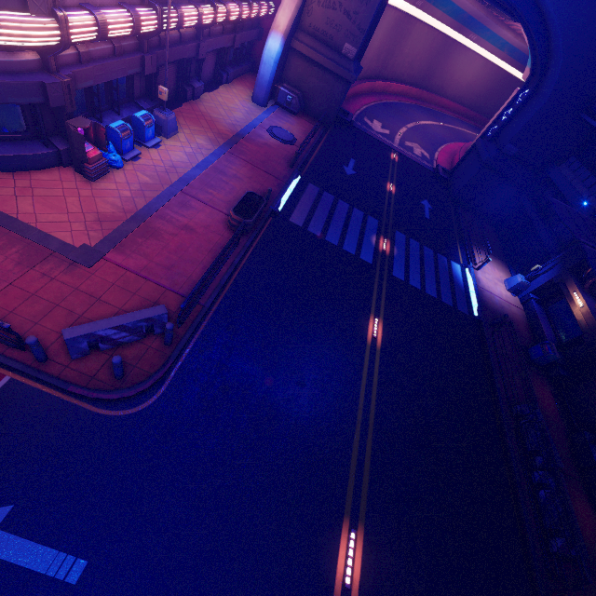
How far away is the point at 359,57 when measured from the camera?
2364 cm

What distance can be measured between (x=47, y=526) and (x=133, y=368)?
357 cm

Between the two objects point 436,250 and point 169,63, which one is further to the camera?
point 436,250

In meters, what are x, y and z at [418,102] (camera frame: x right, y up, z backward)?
(18.16, 29.38, -44.88)

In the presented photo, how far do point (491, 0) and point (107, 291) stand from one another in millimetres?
32103

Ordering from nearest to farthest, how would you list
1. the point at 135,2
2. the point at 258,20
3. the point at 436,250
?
the point at 135,2 < the point at 436,250 < the point at 258,20

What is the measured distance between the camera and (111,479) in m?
6.98

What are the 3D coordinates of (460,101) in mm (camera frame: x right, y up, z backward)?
(27726, 33446, -50844)

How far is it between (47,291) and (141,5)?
38.8 ft

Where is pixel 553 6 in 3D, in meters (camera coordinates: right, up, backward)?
(15.19, 17.34, -17.70)

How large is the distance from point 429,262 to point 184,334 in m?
15.3

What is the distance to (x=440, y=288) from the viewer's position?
56.7 ft

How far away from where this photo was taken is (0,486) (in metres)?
6.25

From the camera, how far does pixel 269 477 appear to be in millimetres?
8250

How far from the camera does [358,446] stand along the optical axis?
9.77 metres

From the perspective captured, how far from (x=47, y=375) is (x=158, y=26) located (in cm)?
1407

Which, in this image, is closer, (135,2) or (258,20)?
(135,2)

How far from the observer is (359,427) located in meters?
10.2

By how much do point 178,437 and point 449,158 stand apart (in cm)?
3778

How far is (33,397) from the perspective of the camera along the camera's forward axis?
7.31 metres

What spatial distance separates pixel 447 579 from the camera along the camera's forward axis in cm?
845

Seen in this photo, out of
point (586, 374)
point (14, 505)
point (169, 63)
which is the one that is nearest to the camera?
point (14, 505)

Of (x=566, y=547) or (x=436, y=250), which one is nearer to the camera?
(x=566, y=547)
